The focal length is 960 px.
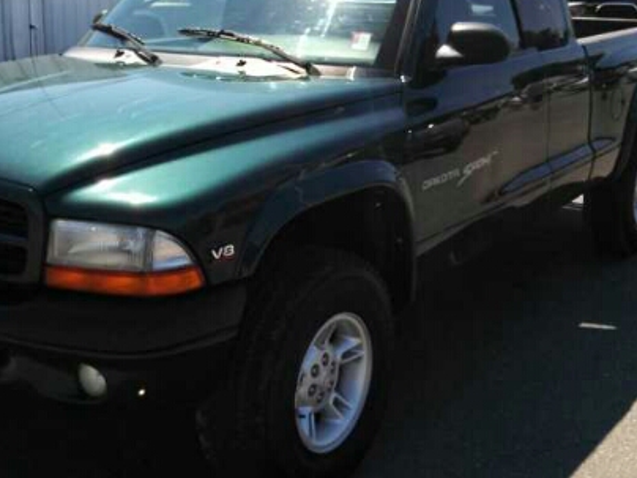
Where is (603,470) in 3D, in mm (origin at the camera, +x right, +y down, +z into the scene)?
(955, 778, 3346)

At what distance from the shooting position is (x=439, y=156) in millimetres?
3508

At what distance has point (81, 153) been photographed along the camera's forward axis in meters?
2.53

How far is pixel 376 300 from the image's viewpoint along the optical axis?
314 cm

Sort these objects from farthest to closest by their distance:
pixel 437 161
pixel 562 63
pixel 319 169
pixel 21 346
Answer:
pixel 562 63 > pixel 437 161 > pixel 319 169 > pixel 21 346

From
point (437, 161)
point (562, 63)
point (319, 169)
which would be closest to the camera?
point (319, 169)

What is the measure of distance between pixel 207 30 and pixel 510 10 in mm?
1467

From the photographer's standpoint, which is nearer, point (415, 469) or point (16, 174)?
point (16, 174)

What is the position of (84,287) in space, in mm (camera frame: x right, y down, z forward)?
(-603, 127, 2445)

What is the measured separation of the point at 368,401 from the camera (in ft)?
10.6

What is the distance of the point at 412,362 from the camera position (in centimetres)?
421

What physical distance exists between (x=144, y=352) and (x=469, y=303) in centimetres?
287

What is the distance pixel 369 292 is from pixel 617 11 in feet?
16.4

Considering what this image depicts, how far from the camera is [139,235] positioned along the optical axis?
94.6 inches

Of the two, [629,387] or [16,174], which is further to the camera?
[629,387]

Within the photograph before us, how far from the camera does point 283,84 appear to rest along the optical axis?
10.5ft

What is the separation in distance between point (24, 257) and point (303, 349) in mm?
837

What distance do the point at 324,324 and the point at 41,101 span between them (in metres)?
1.14

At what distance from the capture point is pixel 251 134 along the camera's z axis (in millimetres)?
2806

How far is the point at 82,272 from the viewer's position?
243 centimetres

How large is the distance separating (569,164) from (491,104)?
991mm

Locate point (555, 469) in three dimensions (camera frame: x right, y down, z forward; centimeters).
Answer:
(80, 78, 335)

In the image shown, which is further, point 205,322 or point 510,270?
point 510,270
